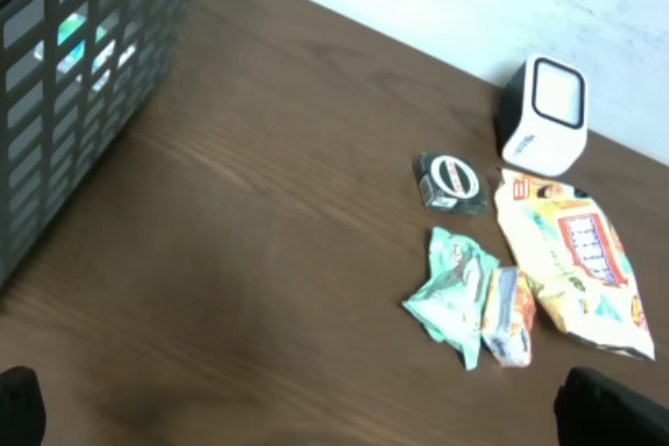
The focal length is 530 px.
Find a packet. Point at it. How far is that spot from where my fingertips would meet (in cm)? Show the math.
Where the fingertips would meet: pixel (290, 400), depth ≈ 9.5 cm
Packet: pixel (559, 233), depth ≈ 55.2 cm
Forward = object depth − fingertip depth = 55.2 − 9.5 = 45.7 cm
Right of the fingertips ≈ 27.6 cm
Down from the fingertips ≈ -1.1 cm
Distance = √(forward² + right² + down²) = √(45.7² + 27.6² + (-1.1)²) = 53.4 cm
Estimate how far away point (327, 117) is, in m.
0.579
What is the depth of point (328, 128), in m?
0.569
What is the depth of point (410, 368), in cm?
43.5
